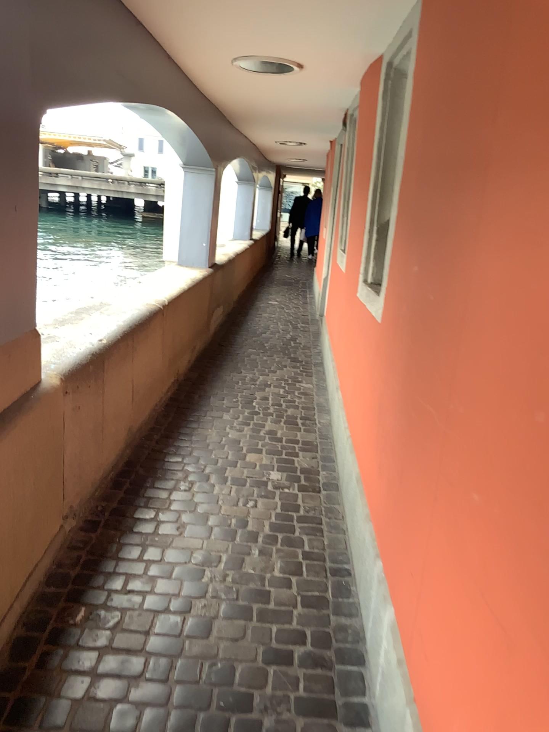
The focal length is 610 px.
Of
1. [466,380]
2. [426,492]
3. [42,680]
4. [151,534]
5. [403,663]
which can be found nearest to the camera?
[466,380]

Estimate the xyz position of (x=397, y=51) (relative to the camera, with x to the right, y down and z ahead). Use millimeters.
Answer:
(530, -1310, 2604)

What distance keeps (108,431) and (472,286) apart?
208 centimetres

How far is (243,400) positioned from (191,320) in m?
0.97

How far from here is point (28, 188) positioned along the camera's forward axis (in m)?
1.79

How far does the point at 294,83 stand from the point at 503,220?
9.99 ft

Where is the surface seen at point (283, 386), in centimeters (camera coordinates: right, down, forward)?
(7, 20, 441)

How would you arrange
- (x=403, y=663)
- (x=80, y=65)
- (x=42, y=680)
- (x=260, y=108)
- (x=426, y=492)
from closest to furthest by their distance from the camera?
(x=426, y=492) → (x=403, y=663) → (x=42, y=680) → (x=80, y=65) → (x=260, y=108)

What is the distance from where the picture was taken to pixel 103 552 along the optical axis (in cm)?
230

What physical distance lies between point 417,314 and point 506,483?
80 centimetres

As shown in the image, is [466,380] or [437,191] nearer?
[466,380]

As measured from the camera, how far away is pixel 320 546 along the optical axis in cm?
247

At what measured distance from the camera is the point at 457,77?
1.43 metres

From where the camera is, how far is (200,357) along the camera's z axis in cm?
493

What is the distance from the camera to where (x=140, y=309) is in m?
3.48

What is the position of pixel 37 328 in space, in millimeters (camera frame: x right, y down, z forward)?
(-1034, -127, 2666)

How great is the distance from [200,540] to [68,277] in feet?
7.53

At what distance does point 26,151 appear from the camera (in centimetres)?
173

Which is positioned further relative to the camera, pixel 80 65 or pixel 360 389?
pixel 360 389

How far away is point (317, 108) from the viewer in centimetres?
460

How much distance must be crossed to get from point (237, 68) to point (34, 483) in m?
2.61

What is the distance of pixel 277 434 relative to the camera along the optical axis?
3541mm

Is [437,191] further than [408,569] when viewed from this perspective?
Yes
